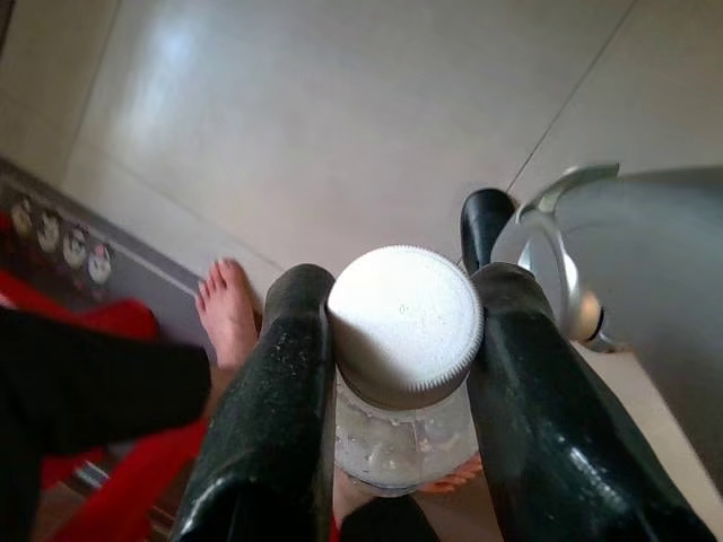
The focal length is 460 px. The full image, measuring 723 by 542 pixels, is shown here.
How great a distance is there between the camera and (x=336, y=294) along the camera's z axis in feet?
0.265

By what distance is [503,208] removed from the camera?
584 mm

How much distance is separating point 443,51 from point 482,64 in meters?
0.052

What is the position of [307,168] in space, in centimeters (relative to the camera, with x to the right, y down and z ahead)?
(-7.9, -13.7, 63.8)

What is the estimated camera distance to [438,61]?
570 millimetres

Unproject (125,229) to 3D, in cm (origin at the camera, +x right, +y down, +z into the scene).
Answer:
(-37.9, -6.0, 72.4)

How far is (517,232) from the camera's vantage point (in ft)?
1.110

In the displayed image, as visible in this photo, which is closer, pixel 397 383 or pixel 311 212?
pixel 397 383

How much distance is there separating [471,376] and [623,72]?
58.9 centimetres

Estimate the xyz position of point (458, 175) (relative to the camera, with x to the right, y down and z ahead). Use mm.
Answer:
(122, -120, 599)

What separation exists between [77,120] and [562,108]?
0.701 metres

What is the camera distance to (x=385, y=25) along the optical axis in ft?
1.879

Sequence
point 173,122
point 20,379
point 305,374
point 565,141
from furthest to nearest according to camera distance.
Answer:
point 173,122, point 565,141, point 20,379, point 305,374

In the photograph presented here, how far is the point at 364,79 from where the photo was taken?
1.945 feet

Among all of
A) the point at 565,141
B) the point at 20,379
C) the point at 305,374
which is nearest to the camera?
the point at 305,374

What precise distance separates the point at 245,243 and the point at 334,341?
0.634 meters

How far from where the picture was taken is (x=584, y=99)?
1.806ft

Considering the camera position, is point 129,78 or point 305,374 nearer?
point 305,374

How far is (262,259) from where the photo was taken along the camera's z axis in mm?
687

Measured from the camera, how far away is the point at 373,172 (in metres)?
0.619

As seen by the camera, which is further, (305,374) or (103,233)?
(103,233)

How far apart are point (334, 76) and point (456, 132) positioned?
176mm

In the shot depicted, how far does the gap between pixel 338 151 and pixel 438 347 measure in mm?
575
